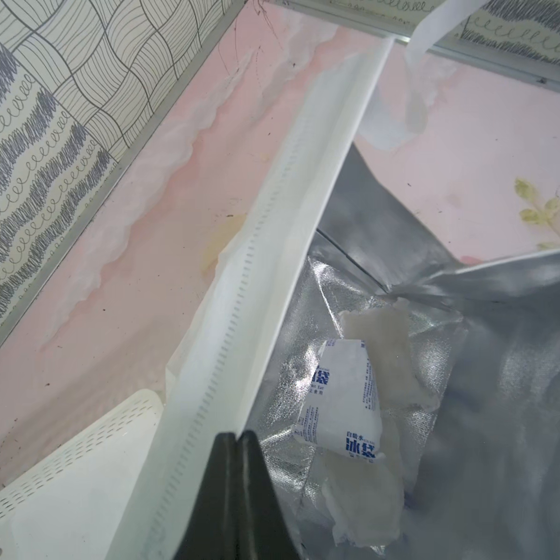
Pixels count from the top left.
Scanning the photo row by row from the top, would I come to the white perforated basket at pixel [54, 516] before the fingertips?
no
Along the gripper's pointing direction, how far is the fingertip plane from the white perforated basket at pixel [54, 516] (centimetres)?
15 cm
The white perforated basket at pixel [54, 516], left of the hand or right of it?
left
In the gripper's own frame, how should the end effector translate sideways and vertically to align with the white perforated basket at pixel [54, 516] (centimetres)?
left: 22 cm, then down: 33 cm
